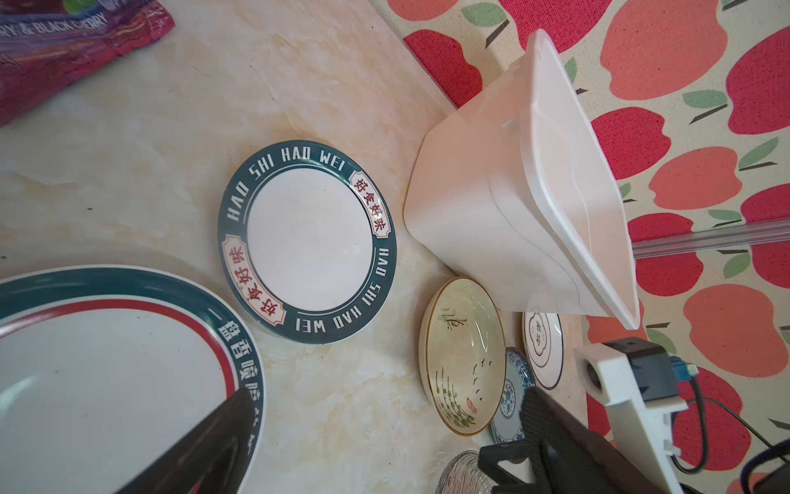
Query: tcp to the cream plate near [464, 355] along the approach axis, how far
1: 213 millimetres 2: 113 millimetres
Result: 1: 213 millimetres
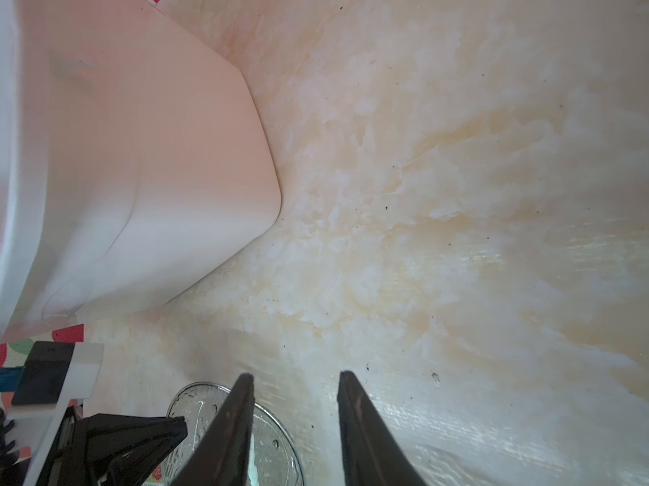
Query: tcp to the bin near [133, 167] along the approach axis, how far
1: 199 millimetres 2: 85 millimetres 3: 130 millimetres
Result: 2: 85 millimetres
